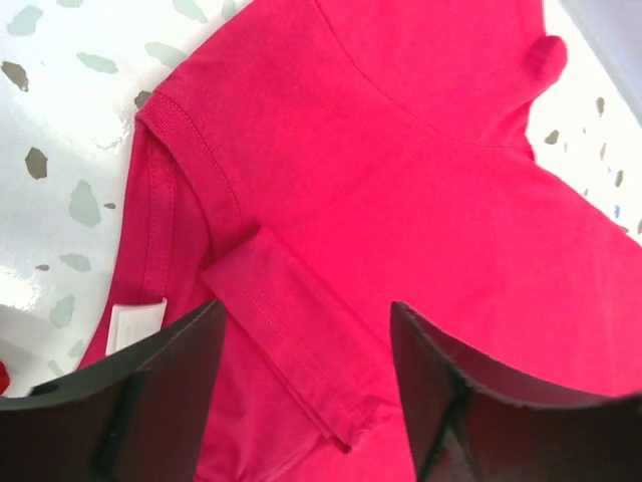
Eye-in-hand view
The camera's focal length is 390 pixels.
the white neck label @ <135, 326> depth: 7.5 inches
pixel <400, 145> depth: 10.1 inches
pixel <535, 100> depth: 12.2 inches
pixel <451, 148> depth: 10.7 inches
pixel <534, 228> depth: 12.7 inches
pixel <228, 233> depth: 8.5 inches
